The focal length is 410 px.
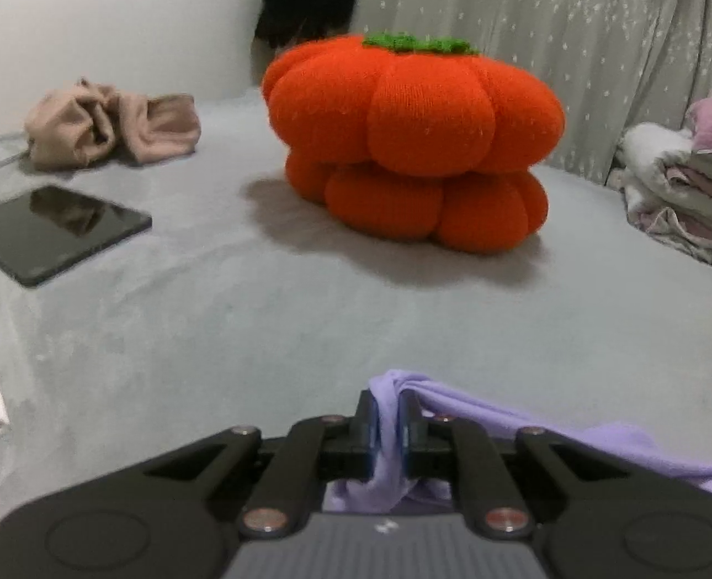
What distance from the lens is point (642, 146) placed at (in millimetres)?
886

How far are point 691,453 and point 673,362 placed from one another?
144mm

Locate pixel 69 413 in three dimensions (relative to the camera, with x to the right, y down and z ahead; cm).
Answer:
(-16.6, 6.9, 18.8)

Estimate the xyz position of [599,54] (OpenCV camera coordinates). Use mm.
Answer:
(1291, -1300, 1697)

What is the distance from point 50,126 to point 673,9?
8.836ft

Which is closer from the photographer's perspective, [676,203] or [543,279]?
[543,279]

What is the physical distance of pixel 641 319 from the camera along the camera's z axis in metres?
0.41

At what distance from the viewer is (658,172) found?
29.25 inches

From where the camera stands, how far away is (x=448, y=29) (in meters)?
1.98

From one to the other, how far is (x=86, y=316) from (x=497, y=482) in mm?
299

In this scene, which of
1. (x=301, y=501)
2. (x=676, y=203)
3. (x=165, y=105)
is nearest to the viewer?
(x=301, y=501)

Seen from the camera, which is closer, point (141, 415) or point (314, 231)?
point (141, 415)

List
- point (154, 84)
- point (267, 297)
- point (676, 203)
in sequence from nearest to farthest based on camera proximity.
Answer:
point (267, 297) < point (676, 203) < point (154, 84)

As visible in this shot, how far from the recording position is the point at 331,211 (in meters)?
0.48

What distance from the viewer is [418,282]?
0.39 meters

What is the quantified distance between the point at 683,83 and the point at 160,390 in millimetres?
2637

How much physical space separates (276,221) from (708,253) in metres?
0.97

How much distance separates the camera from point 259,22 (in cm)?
207.8

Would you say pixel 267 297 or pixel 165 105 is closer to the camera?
pixel 267 297

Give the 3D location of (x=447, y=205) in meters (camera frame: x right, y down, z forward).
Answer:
(0.101, -0.094, 0.446)

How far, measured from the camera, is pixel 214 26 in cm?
182.2

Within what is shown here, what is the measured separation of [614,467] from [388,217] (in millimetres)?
392

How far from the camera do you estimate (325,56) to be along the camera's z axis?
389 millimetres
